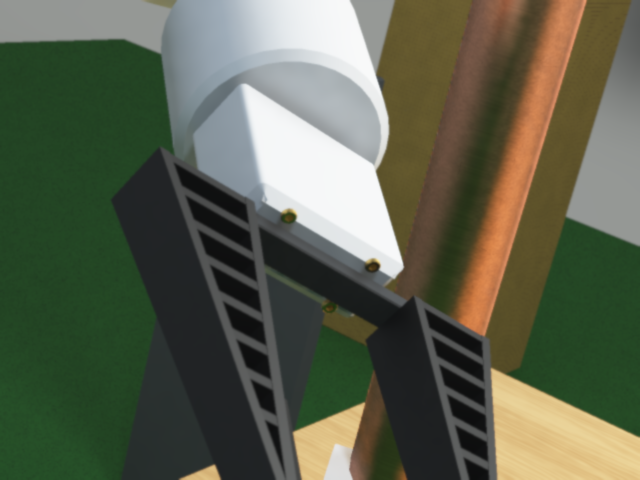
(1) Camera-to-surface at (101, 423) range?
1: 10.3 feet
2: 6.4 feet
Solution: 1
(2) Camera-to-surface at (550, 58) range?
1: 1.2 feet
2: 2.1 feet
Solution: 2
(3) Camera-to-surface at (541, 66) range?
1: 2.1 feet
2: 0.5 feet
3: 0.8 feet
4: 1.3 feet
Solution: 1
